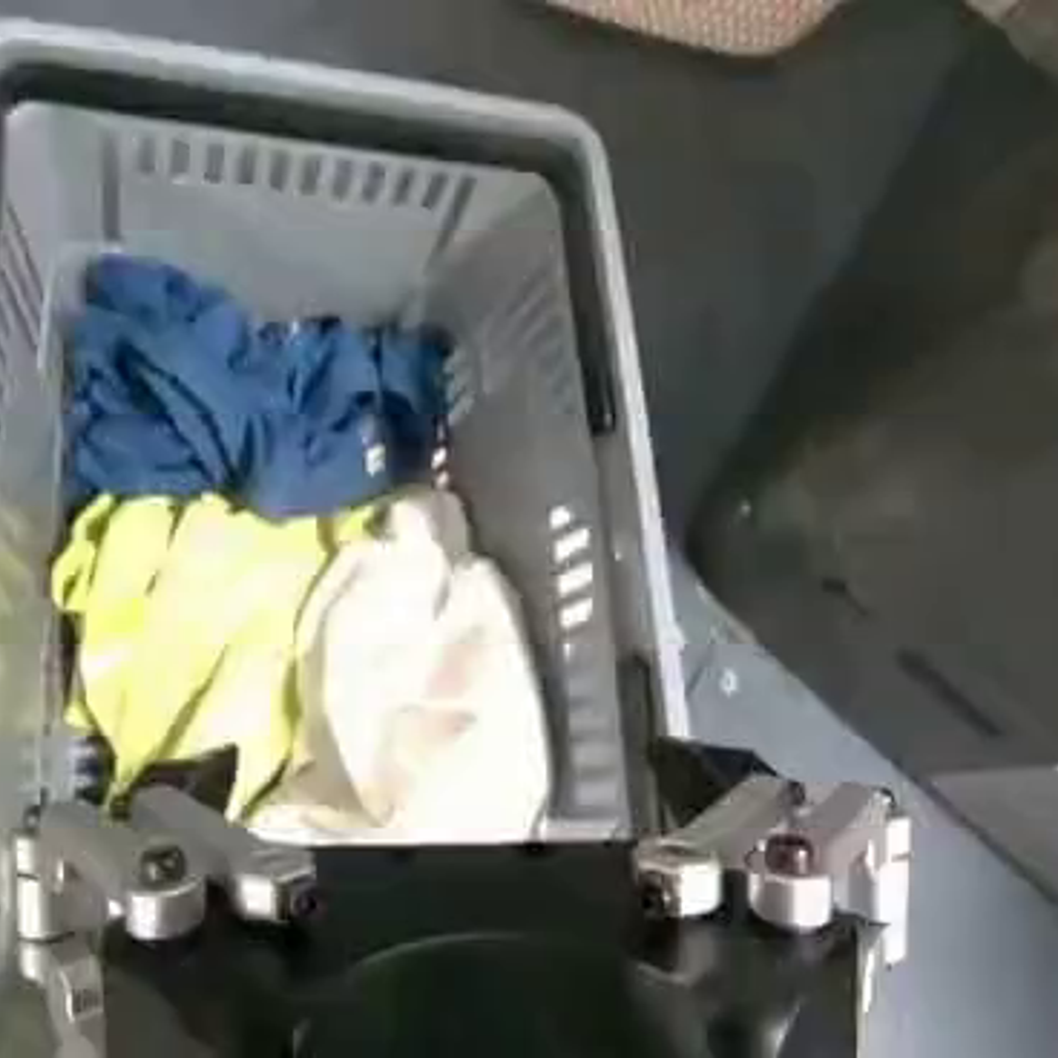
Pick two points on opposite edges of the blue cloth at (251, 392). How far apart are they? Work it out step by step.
True size: about 22.9 cm
Endpoints: (68, 369), (447, 417)
Size in pixels = sqrt((447 - 68)^2 + (417 - 369)^2) = 382 px
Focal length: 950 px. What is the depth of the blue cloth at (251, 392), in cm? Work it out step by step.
Distance = focal length * true size / size in pixels = 950 * 22.9 / 382 = 57.0 cm
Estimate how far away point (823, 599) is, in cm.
62.5
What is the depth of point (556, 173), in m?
0.482
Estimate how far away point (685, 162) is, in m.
0.854
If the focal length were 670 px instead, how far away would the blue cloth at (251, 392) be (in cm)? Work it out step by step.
Distance = focal length * true size / size in pixels = 670 * 22.9 / 382 = 40.2 cm
